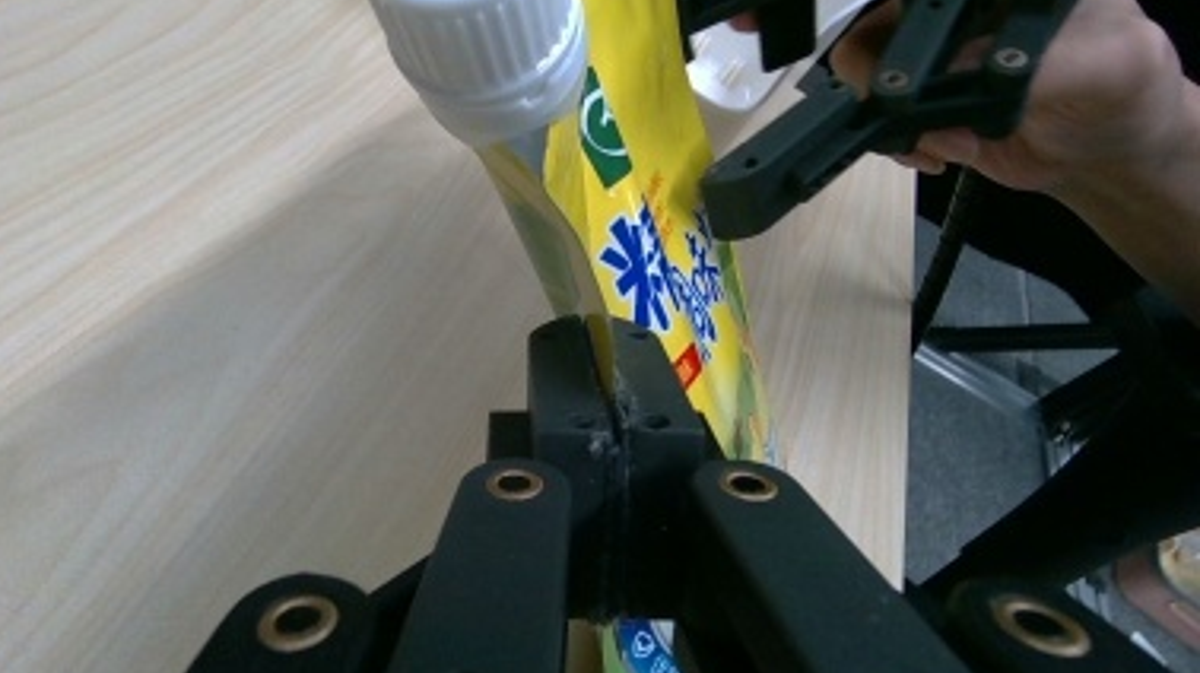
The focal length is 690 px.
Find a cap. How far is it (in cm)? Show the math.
Position in the image: (477, 7)
Endpoints: (388, 47), (582, 47)
Apparent size = 582 - 388 = 194 px
Actual size: about 2.3 cm
Depth = focal length * actual size / apparent size = 690 * 2.3 / 194 = 8.2 cm
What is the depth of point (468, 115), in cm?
8.6
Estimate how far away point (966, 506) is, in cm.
124.9
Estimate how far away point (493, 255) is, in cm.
27.1
